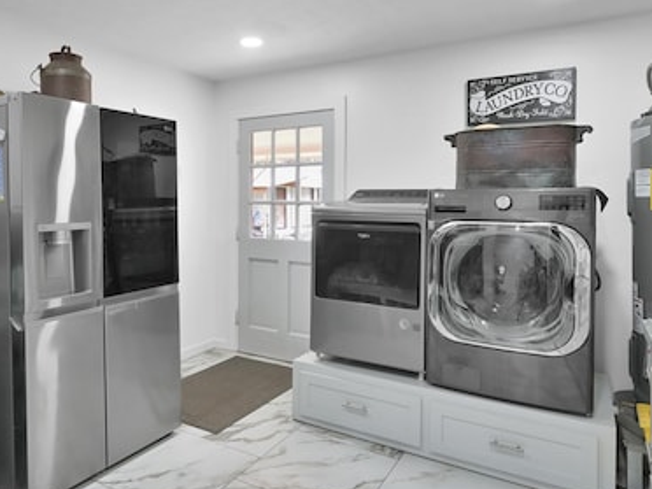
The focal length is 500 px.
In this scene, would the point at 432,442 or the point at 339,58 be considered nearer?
the point at 432,442

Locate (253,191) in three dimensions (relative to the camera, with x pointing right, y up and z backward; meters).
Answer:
(-0.64, 0.46, -4.18)

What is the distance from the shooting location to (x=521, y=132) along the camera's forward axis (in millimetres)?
2533

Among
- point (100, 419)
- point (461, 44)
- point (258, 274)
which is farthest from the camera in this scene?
point (258, 274)

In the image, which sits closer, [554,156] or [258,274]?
[554,156]

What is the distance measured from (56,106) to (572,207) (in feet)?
7.63

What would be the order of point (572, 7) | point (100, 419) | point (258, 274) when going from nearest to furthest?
1. point (100, 419)
2. point (572, 7)
3. point (258, 274)

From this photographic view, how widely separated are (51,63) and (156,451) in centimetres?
205

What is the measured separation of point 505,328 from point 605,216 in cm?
111

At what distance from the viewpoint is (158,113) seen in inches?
143

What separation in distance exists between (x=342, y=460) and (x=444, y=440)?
1.70ft

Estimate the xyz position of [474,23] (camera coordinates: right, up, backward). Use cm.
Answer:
(87, 133, -301)

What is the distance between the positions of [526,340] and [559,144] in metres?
0.95

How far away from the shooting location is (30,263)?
1958mm

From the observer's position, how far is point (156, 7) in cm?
254

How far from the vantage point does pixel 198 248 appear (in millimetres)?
4159

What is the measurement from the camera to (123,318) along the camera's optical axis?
2.42m

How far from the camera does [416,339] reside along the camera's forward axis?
273 centimetres

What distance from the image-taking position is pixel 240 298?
14.0 feet

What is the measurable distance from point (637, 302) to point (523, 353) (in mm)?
556

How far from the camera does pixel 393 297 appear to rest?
2.78 metres

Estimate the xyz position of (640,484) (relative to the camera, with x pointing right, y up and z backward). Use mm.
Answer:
(1350, -1036, -2409)

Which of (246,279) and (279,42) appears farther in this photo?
(246,279)
